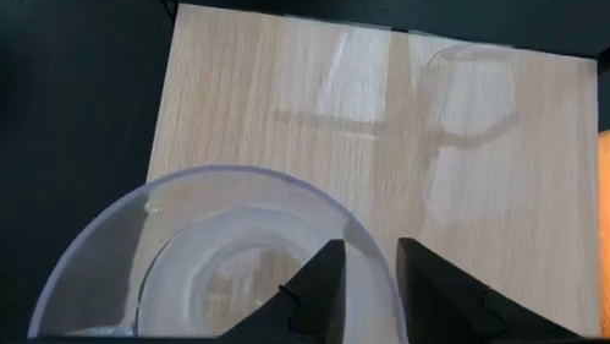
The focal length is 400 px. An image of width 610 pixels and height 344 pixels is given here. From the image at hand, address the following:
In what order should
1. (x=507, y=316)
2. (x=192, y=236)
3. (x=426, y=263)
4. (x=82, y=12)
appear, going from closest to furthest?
1. (x=507, y=316)
2. (x=426, y=263)
3. (x=192, y=236)
4. (x=82, y=12)

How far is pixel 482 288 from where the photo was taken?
71 mm

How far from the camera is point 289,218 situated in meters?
0.161

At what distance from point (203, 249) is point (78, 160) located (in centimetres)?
10.4

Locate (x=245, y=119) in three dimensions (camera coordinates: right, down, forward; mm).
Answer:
(-25, -22, 172)

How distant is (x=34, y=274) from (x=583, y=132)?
0.276 meters

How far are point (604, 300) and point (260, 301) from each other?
0.541 feet

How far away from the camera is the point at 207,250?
0.513ft

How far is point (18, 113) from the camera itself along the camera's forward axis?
219mm

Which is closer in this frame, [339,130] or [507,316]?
[507,316]

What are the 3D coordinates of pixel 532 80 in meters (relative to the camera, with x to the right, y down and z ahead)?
(0.109, -0.044, 0.183)

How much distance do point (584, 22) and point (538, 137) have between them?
12.2cm

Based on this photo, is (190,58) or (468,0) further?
(468,0)

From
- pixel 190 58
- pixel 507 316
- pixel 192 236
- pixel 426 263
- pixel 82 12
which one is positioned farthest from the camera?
pixel 82 12

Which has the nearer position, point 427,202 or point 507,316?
point 507,316

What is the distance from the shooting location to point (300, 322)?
6.1cm

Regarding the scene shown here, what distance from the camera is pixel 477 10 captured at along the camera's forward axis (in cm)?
24.0

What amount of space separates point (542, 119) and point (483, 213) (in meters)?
0.055

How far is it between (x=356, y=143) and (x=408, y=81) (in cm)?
3.9

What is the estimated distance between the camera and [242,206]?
16.1cm

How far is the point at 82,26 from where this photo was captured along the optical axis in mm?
230

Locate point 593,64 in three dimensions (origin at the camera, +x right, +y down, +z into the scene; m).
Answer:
(0.143, -0.054, 0.187)

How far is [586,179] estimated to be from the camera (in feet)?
0.568
